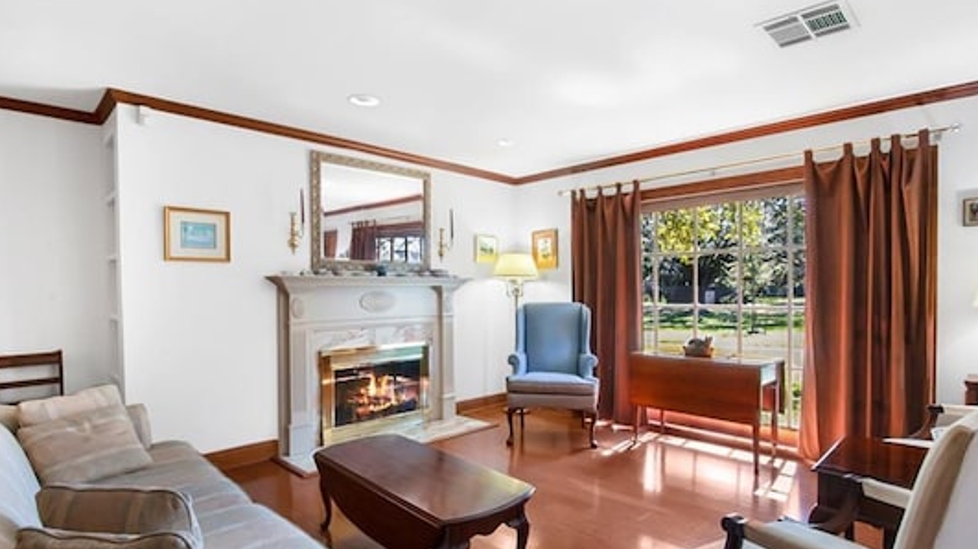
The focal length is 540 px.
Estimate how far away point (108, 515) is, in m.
1.173
